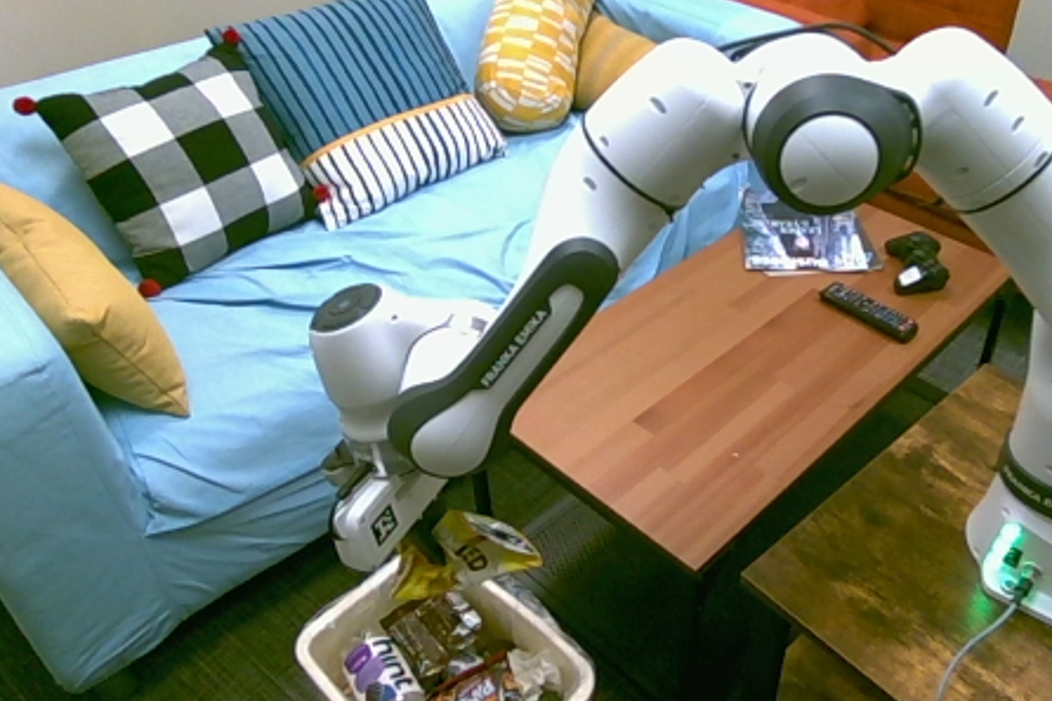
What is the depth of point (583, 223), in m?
0.74
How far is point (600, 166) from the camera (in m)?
0.74
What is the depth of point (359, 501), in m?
0.88
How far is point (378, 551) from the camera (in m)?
0.90
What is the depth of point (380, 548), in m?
0.90
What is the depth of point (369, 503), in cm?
88.0
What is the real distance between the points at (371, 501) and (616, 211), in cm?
37.9
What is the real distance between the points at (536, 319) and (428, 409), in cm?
11.9
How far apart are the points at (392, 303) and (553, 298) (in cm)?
18.2
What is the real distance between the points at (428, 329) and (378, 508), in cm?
19.0
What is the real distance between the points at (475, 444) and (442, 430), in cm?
3.1
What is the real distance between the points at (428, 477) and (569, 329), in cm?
30.7
